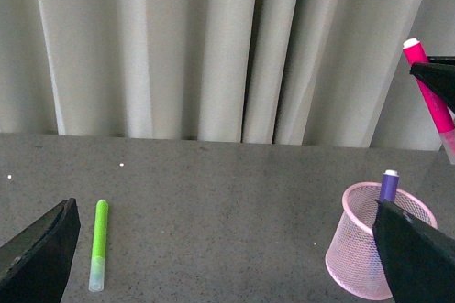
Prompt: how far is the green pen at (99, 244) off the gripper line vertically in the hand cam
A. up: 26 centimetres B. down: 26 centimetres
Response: B

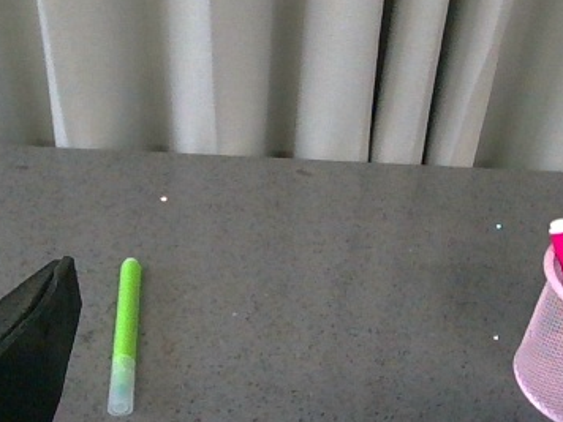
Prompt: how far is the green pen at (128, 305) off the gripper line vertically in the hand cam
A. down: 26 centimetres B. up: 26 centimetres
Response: A

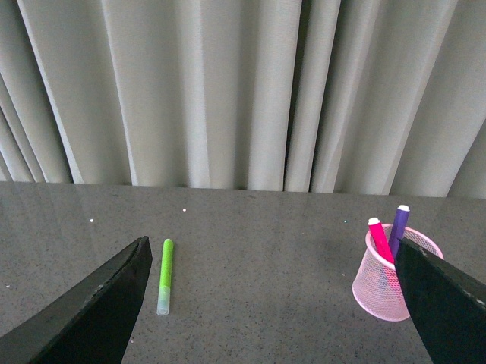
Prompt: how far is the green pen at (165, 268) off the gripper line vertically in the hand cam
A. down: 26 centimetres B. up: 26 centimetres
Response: A

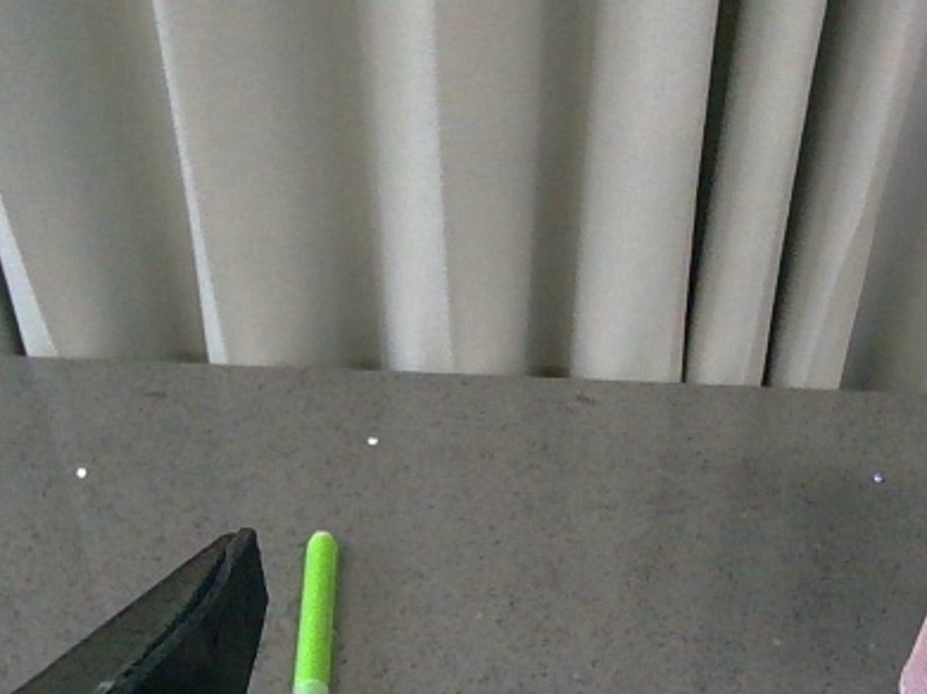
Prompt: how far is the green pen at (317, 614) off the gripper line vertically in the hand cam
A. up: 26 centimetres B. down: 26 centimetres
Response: B

